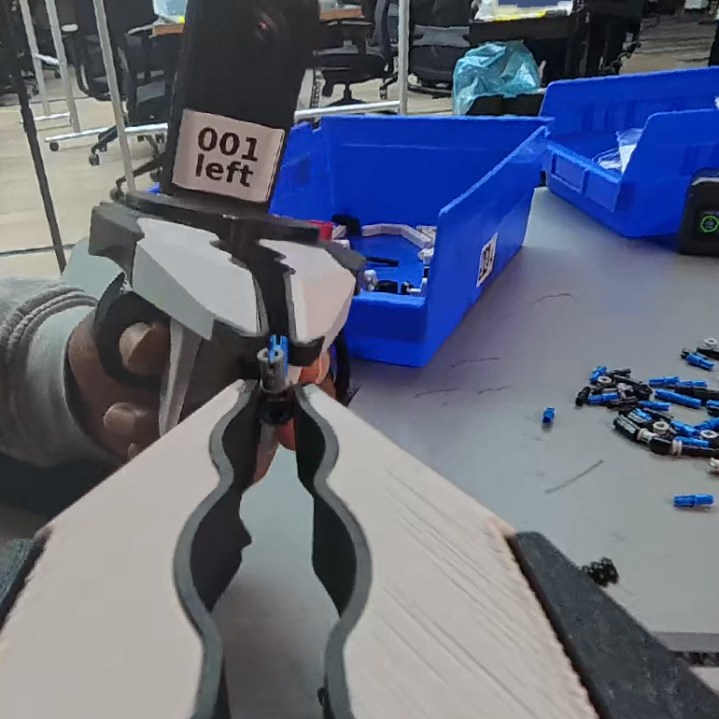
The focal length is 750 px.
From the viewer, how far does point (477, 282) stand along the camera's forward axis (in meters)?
0.570

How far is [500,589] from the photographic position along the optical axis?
8.7 centimetres

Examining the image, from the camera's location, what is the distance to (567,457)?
0.399 m

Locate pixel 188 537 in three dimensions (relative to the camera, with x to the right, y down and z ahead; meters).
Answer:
(-0.022, 0.023, 0.091)

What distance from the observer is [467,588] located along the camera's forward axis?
0.283 ft

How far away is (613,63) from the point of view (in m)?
4.089

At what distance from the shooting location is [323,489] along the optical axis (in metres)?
0.103

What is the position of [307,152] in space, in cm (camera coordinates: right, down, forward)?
(-5.2, -17.7, 71.3)

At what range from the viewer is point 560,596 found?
8.7cm

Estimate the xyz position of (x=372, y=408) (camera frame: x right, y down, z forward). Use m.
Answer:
(0.005, 0.034, 0.449)

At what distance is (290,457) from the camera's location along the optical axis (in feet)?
1.320

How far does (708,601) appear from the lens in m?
0.303
